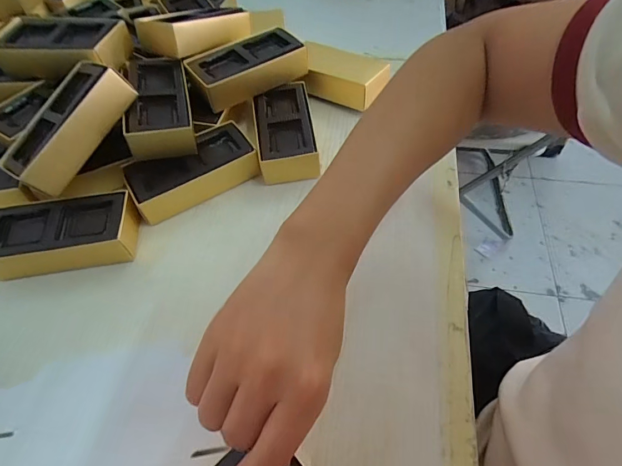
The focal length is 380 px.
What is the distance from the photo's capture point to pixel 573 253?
1134 mm

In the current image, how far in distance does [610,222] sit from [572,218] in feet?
0.361

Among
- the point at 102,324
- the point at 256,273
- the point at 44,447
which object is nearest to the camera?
the point at 256,273

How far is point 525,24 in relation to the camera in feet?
0.817

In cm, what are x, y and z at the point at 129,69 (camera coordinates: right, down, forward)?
(-17.9, -16.1, 37.4)

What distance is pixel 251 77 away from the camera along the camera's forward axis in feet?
1.243

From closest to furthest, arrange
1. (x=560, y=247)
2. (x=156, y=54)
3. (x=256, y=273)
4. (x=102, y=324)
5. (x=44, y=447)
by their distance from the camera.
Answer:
(x=256, y=273) → (x=44, y=447) → (x=102, y=324) → (x=156, y=54) → (x=560, y=247)

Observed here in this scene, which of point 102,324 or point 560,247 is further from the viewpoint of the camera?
point 560,247

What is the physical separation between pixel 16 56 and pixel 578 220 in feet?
4.787

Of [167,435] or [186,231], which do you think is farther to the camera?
[186,231]

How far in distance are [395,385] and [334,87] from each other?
1.003 feet

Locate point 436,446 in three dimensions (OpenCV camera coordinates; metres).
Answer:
(0.078, 0.133, 0.235)

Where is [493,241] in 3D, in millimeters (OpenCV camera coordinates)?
(558, 26, 1159)

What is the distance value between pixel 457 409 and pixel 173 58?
15.54 inches

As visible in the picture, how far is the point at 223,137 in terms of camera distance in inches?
14.45

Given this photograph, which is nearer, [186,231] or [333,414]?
[333,414]

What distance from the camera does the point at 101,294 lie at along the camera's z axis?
306 millimetres

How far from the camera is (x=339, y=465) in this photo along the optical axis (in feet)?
0.763

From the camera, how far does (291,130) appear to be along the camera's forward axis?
1.210 feet

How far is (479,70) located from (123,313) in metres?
0.309

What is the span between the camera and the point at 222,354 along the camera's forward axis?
0.572 ft

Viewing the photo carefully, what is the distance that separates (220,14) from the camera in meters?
0.401

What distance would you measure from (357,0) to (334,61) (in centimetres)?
26.2
